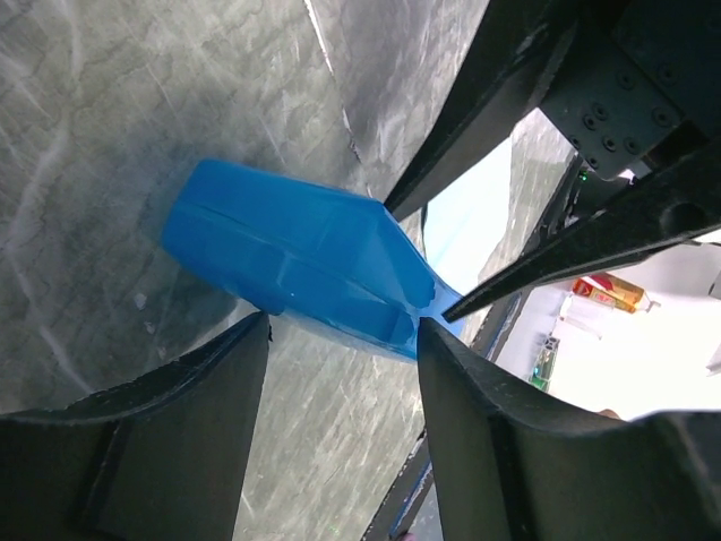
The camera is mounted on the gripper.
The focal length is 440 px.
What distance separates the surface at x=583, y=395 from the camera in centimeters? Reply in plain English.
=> About 105.6 centimeters.
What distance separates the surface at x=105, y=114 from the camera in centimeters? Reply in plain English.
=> About 10.3 centimeters.
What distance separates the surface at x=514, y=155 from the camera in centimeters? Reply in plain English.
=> About 36.1 centimeters.
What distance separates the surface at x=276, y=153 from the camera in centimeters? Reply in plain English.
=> About 15.0 centimeters.
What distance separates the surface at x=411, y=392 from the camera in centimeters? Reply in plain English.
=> About 34.2 centimeters.
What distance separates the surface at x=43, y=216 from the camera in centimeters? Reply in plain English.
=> About 9.9 centimeters.
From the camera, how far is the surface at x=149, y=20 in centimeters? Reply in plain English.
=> The surface at x=149, y=20 sits about 10.4 centimeters away.
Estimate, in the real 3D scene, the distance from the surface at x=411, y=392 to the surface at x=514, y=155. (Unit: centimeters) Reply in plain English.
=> I'd say 20.8 centimeters.
